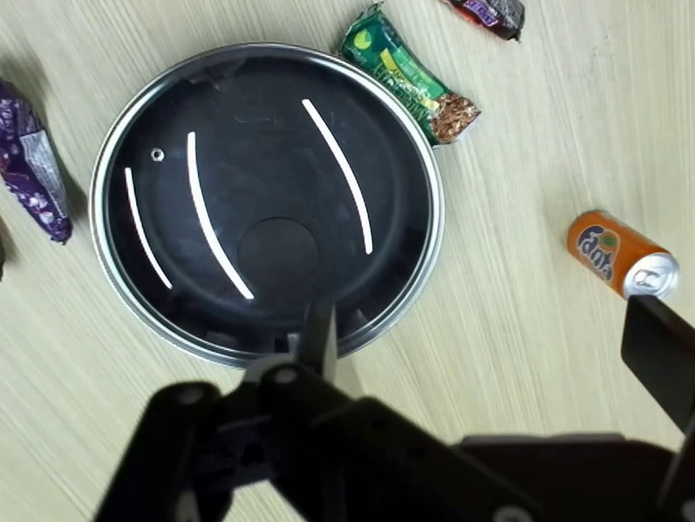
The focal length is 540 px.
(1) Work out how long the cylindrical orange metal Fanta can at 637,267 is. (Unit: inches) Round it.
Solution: 5 in.
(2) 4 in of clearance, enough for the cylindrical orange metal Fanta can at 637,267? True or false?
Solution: True.
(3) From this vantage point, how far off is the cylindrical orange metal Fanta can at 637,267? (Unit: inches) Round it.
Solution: 18 in.
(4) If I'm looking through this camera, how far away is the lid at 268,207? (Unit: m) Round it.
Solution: 0.49 m.
